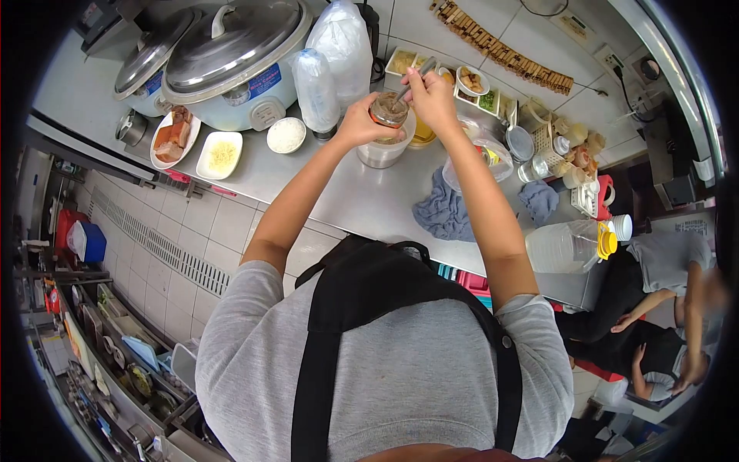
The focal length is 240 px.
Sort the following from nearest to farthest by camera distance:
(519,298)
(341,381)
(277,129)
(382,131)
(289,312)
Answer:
(341,381)
(289,312)
(519,298)
(382,131)
(277,129)

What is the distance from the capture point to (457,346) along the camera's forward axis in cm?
19.9

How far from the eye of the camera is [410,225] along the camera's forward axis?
2.157 feet

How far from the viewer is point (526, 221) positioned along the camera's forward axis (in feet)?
2.173

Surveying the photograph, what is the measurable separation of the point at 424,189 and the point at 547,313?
0.514 m

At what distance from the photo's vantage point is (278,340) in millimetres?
185

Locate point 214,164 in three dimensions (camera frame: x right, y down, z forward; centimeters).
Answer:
(-47.6, -19.8, 56.6)

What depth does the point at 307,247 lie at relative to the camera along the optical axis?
1378 mm

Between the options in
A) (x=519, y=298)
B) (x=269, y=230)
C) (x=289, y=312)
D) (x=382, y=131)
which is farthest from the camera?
(x=382, y=131)

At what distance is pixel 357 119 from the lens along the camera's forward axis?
382 millimetres

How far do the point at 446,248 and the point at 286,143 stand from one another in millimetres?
504

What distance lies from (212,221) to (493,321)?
1.647m

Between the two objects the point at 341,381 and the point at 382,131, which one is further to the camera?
the point at 382,131

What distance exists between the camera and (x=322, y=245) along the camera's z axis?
140.3 cm

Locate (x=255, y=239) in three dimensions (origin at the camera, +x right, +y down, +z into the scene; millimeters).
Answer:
(-187, 13, 341)

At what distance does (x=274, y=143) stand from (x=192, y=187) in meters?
1.103

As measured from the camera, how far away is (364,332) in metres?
0.206

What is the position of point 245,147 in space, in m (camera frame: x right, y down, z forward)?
(-0.379, -0.245, 0.591)

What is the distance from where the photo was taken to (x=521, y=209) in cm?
66.4

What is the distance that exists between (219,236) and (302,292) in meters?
1.430

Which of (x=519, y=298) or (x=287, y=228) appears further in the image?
(x=287, y=228)

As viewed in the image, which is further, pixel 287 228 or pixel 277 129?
pixel 277 129

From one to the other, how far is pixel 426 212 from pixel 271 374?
53.1 cm
